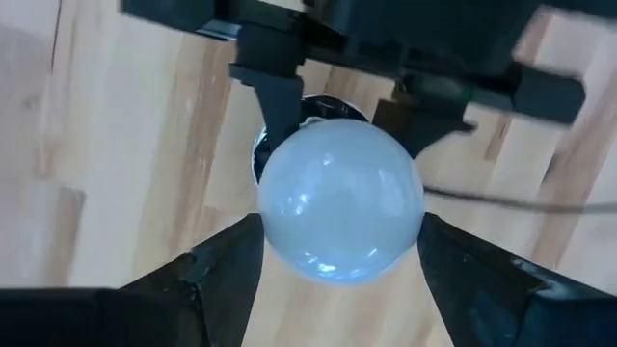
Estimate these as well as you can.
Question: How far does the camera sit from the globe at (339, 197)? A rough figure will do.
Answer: 10 centimeters

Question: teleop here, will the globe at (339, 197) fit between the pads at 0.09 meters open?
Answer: Yes

